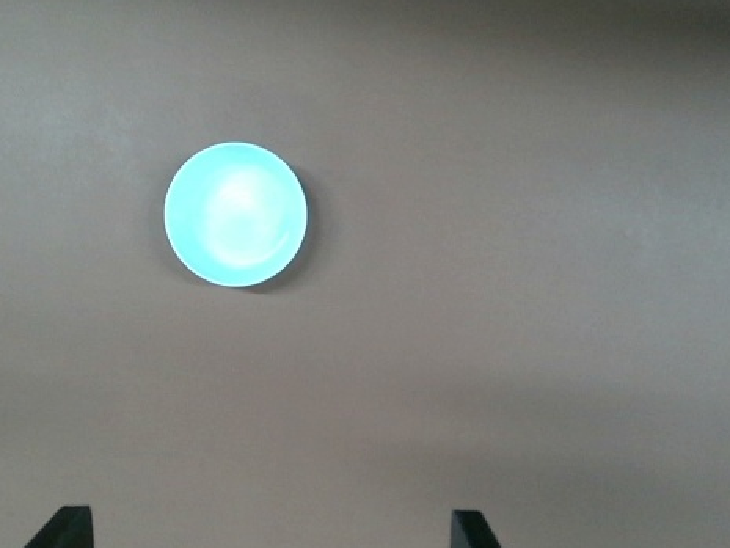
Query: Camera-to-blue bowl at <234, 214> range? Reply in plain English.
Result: In this image, the depth of the blue bowl at <234, 214> is roughly 53.9 cm.
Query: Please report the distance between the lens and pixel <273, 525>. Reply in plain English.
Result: From the lens, pixel <273, 525> is about 56.7 cm away.
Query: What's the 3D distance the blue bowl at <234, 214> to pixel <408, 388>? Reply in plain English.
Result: The actual distance between the blue bowl at <234, 214> and pixel <408, 388> is close to 22.6 cm.
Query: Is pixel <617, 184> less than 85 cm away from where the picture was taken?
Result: yes
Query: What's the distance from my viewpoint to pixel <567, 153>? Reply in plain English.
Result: Looking through the camera, pixel <567, 153> is about 56.7 cm away.
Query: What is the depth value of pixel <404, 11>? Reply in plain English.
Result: The camera is separated from pixel <404, 11> by 55.2 cm.
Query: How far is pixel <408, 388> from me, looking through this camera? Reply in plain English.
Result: From the lens, pixel <408, 388> is about 56.8 cm away.
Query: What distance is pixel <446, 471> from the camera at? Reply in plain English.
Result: Pixel <446, 471> sits 57.4 cm from the camera.
